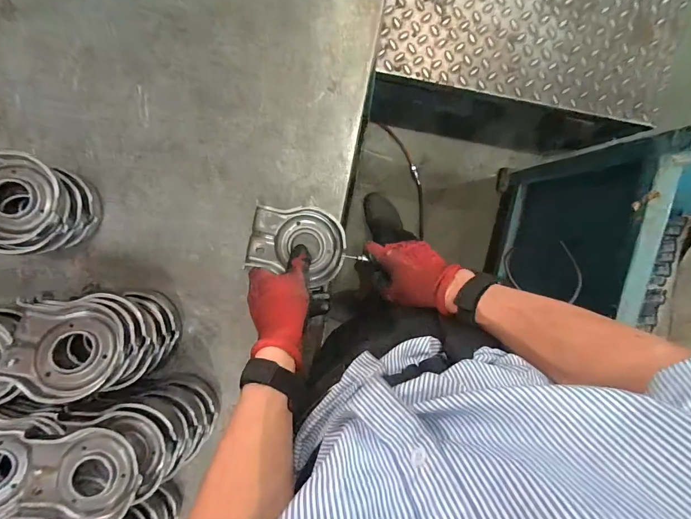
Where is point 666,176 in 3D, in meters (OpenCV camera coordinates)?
(0.517, -0.133, 0.565)

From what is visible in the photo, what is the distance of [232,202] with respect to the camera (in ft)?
1.577

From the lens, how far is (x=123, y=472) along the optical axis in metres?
0.402

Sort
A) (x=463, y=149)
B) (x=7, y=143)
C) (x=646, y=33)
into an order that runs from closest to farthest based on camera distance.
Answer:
(x=7, y=143), (x=646, y=33), (x=463, y=149)

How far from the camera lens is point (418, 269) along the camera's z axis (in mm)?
443

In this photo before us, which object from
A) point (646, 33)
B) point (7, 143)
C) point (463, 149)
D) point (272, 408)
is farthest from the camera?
point (463, 149)

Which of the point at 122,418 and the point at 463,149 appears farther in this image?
the point at 463,149

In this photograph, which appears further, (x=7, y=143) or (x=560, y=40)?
(x=560, y=40)

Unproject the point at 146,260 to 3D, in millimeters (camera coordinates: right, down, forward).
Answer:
(-267, 2, 493)

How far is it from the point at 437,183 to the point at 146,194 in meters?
0.916

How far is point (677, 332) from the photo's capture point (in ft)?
3.546

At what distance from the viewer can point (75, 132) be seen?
47.1 cm

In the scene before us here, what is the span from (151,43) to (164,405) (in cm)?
45.1

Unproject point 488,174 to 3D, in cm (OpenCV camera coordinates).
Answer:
(46.8, -27.7, 116.2)

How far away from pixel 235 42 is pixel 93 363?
415 millimetres

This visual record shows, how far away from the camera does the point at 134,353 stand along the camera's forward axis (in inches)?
16.66

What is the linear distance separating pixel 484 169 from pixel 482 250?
266 millimetres

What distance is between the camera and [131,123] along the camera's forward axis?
0.472 meters

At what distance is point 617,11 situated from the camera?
83.0cm

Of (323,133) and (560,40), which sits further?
(560,40)

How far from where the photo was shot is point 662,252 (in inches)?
39.13

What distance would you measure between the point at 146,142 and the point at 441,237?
94.7cm

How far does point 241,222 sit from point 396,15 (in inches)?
27.55
